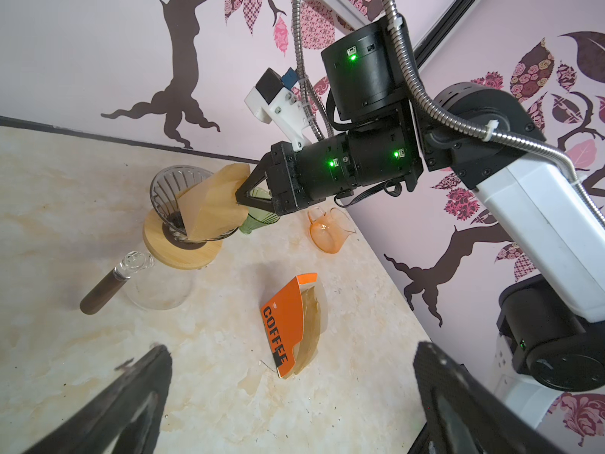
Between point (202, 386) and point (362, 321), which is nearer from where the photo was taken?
point (202, 386)

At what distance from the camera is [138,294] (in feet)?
1.204

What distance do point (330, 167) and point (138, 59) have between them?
1.543 ft

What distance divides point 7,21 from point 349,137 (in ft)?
1.735

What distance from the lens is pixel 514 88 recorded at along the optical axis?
2.097 feet

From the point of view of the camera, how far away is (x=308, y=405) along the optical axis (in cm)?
42.3

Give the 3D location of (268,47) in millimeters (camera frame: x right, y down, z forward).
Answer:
(-79, -388, 566)

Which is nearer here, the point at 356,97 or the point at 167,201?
the point at 356,97

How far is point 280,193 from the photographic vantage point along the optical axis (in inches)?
9.82

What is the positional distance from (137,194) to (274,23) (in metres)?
0.441

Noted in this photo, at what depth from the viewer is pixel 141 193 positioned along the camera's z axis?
465mm

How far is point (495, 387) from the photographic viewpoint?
352mm

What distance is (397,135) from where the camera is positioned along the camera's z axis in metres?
0.221

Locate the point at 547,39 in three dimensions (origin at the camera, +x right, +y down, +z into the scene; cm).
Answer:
(57.2, -41.1, 59.4)

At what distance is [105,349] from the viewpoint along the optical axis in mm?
311

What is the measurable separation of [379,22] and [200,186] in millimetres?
241

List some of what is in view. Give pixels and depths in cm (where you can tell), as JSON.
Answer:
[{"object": "glass dripper", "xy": [168, 184]}, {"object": "coffee filter", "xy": [211, 204], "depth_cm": 30.5}]

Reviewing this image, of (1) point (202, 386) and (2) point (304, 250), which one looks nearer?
(1) point (202, 386)
